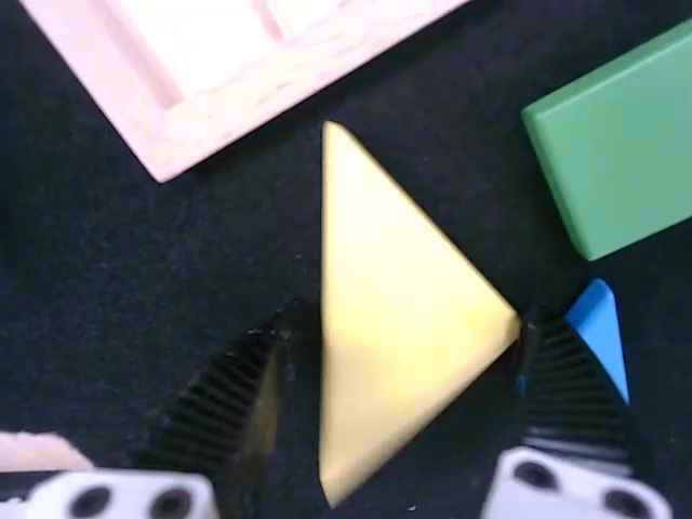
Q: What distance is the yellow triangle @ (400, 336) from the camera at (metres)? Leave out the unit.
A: 0.112
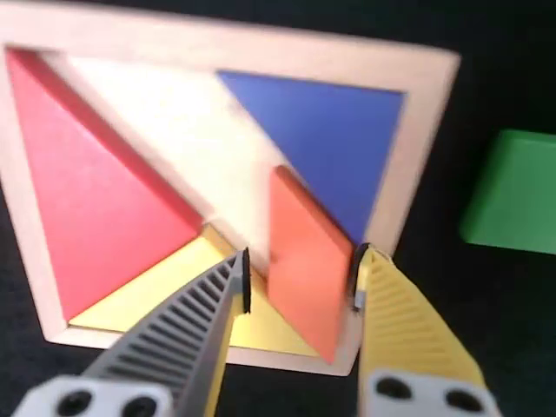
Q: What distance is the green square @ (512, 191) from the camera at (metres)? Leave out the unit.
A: 0.108
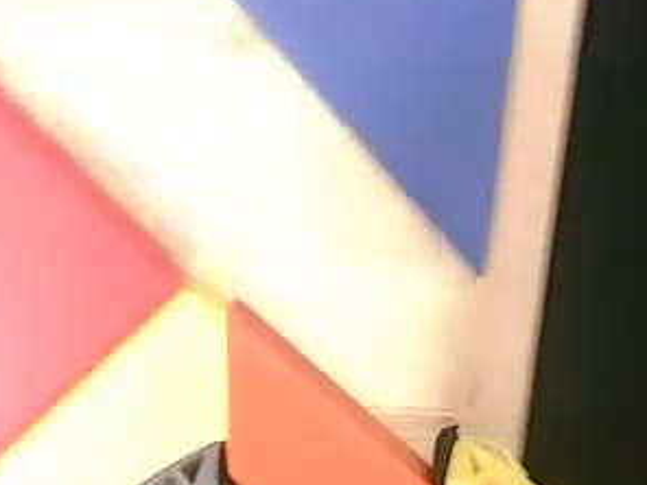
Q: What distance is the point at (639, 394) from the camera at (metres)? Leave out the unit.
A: 0.183
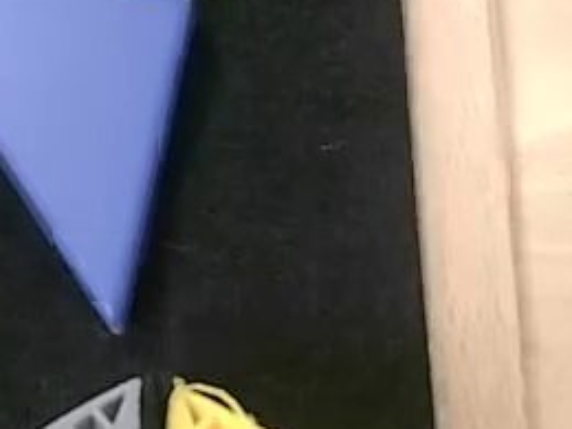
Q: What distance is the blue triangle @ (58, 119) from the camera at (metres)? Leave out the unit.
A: 0.134
